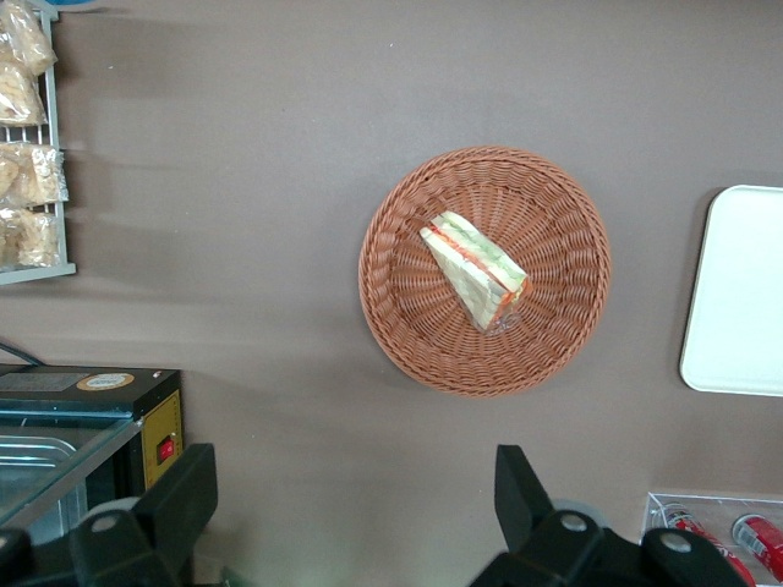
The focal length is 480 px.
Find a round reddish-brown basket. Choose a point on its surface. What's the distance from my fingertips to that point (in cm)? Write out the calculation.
Where the fingertips would meet: at (359, 451), depth ≈ 16.3 cm
Round reddish-brown basket: at (392, 294), depth ≈ 59.0 cm
Forward = object depth - fingertip depth = 59.0 - 16.3 = 42.7 cm
Right of the fingertips ≈ 0.9 cm
Down from the fingertips ≈ -6.0 cm
Total distance = √(forward² + right² + down²) = √(42.7² + 0.9² + (-6.0)²) = 43.1 cm
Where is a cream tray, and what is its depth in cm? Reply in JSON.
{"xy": [740, 294], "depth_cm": 60.1}
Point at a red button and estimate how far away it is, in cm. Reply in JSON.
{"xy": [166, 450], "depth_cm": 58.6}
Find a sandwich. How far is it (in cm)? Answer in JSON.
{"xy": [475, 269], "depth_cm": 50.0}
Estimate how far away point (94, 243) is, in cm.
60.1
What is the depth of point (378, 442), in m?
0.644
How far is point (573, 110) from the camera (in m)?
0.569
